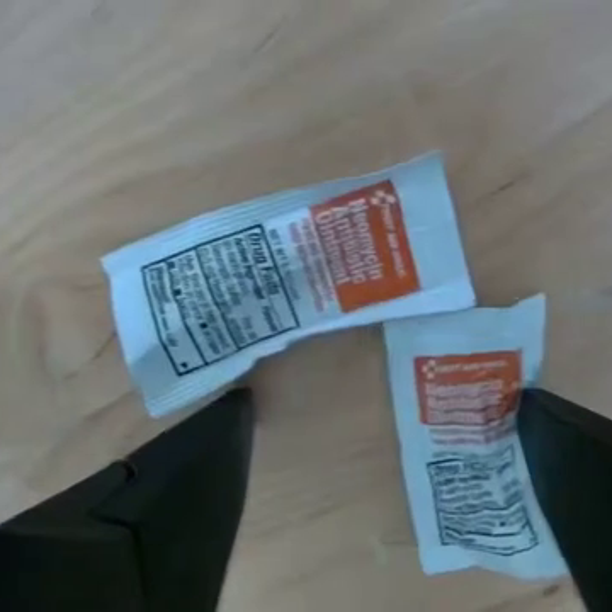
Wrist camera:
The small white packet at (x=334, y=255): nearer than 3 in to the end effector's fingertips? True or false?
True.

